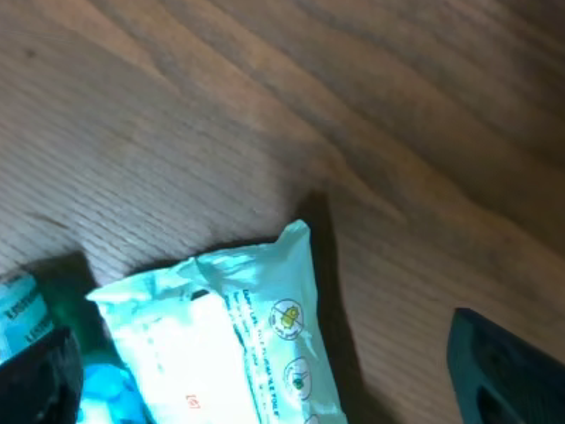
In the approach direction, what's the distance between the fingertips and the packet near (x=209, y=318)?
Still 0.049m.
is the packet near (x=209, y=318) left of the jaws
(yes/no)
yes
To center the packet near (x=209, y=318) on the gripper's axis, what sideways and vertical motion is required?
Move the gripper 0.014m to the left and 0.030m down.
